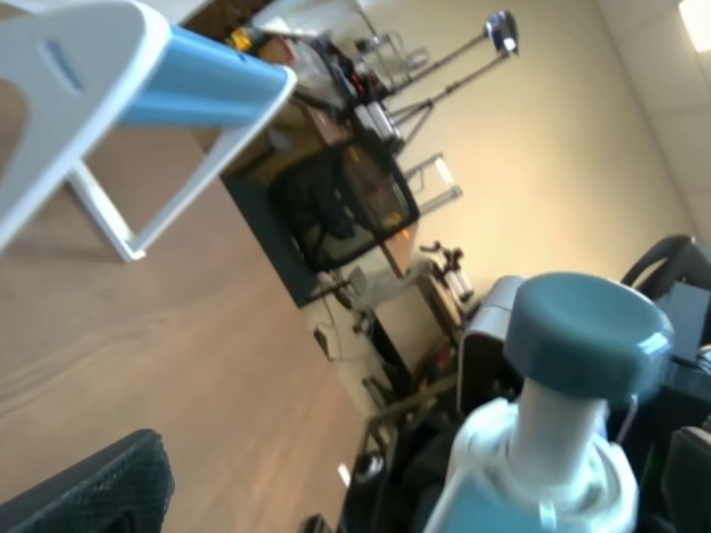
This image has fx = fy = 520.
### From the viewpoint of this shot, is the spot at (678,530) under 4.4 cm away?
No

### Check which of the spot at (403,105) and the spot at (304,427) is farther from the camera.
The spot at (403,105)

### Ranking the spot at (53,360) and the spot at (470,10) by distance from the camera, which comes out farther?
The spot at (470,10)

### Which one's further back, the spot at (571,7) or the spot at (320,466)?
The spot at (571,7)

